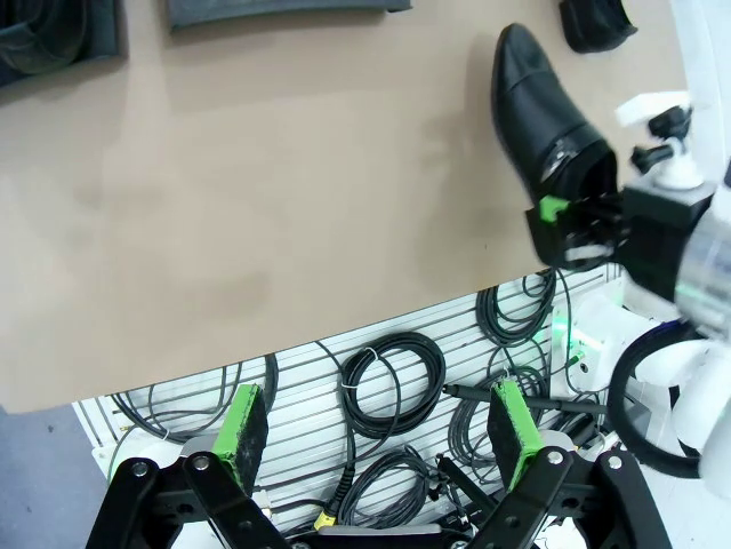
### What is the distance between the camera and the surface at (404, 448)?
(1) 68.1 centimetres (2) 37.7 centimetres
1

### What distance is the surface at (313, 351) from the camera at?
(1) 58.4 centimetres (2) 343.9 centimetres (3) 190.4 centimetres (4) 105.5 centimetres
1

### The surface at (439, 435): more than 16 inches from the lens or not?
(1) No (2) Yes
2

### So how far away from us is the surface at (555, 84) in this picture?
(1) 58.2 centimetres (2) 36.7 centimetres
2

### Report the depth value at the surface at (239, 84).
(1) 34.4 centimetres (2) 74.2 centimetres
1

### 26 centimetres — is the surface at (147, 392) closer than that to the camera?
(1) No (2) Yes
1

